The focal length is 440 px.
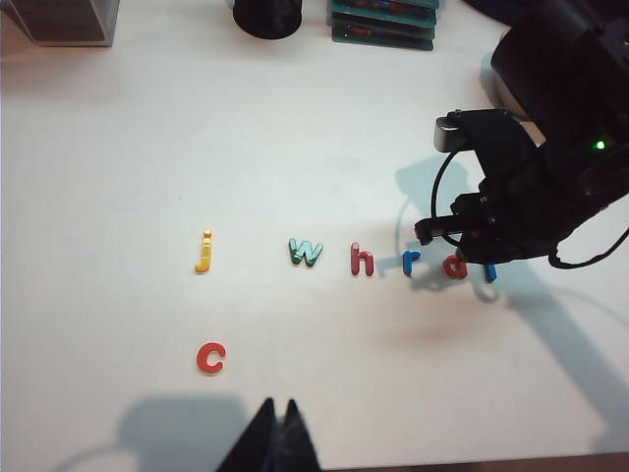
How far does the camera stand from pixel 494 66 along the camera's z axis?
0.285m

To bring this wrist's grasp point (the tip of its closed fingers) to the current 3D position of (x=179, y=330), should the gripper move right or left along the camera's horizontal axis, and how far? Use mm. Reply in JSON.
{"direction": "left", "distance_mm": 112}

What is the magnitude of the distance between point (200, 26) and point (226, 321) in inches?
14.34

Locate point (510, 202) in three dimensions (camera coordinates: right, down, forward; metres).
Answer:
(0.131, -0.025, 0.313)

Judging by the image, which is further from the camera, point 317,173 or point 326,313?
point 317,173

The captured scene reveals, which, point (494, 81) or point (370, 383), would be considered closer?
point (370, 383)

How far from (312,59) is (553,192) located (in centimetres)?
35.3

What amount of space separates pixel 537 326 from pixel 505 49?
0.267m

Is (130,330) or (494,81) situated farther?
(494,81)

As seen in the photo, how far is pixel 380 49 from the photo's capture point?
22.06 inches

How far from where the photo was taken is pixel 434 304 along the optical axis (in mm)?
418

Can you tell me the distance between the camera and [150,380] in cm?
35.7

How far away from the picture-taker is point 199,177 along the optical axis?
1.463 feet

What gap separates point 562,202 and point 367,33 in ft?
1.234

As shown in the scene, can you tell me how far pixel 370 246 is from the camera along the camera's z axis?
1.433ft

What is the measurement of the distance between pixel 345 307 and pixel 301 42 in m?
0.337

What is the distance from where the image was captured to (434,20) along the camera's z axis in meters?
0.553

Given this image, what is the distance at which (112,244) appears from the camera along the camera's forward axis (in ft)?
1.322

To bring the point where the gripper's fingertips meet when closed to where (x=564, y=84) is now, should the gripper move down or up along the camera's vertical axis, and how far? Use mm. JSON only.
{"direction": "up", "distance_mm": 123}

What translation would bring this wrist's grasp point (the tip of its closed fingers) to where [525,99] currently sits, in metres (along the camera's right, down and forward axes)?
(0.132, -0.121, 0.176)

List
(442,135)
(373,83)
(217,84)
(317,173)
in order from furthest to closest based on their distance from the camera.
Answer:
(373,83), (217,84), (317,173), (442,135)

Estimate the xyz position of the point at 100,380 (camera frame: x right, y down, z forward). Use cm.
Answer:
(-17.4, 11.2, 35.2)

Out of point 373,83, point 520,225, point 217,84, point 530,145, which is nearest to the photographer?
point 520,225

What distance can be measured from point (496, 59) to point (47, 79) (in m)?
0.448

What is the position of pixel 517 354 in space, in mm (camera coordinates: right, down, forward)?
(177, 106, 408)

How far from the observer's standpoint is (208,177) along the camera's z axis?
0.447 m

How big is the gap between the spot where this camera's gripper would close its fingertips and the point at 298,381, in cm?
28.8
